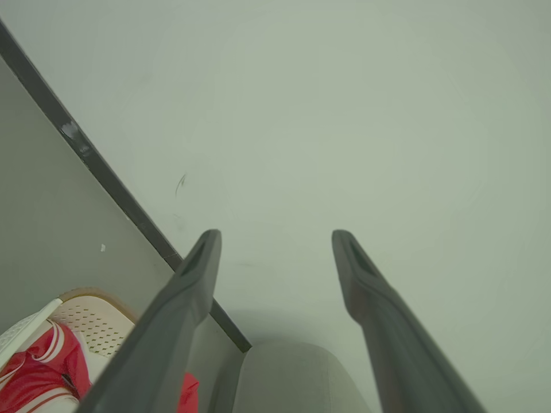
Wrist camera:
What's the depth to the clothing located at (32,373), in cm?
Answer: Approx. 36.3 centimeters
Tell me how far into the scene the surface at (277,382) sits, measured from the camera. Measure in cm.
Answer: Approx. 62.4 centimeters
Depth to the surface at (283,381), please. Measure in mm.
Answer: Approx. 621 millimeters
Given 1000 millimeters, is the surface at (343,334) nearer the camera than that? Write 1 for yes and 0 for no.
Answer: 1
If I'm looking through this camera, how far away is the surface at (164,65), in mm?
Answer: Approx. 499 millimeters
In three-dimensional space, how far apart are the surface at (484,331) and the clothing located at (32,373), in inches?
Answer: Approx. 37.8 inches
